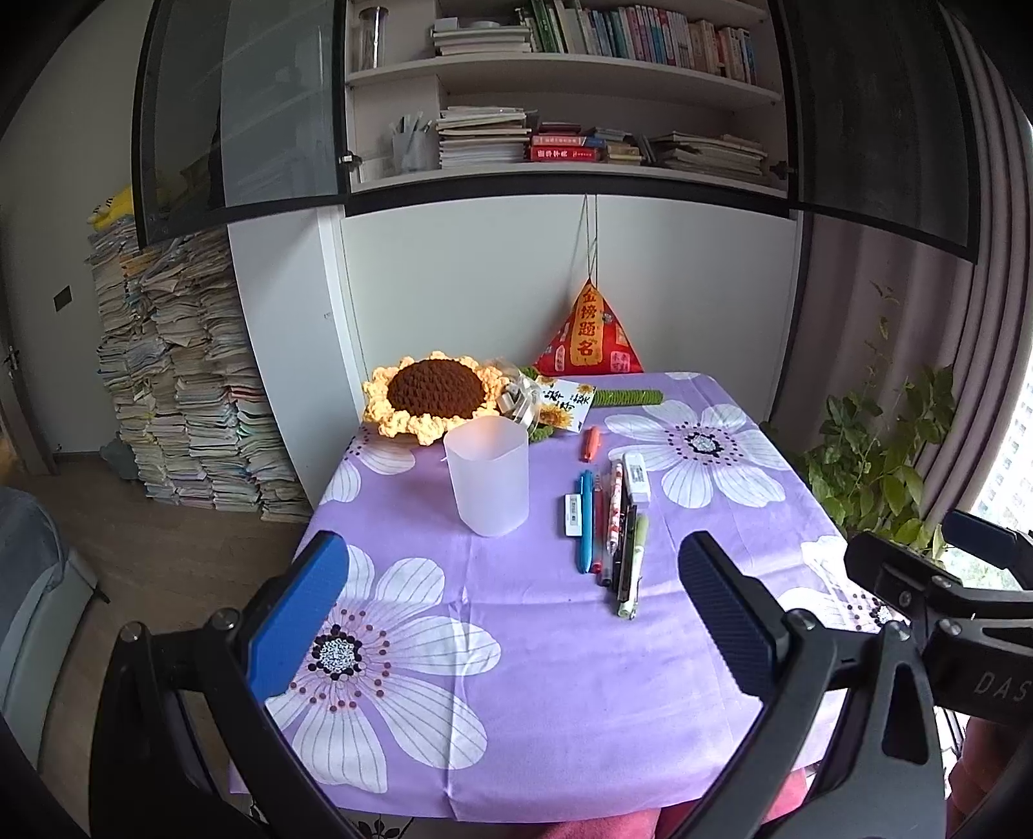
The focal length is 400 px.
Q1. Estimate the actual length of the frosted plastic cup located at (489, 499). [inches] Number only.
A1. 4.5

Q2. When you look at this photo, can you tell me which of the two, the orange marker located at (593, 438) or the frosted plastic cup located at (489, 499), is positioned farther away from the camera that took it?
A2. orange marker

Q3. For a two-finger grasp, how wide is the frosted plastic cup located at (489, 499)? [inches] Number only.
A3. 2.8

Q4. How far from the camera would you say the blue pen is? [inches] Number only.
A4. 17.1

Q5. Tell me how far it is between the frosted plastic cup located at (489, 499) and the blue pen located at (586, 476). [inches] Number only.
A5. 5.2

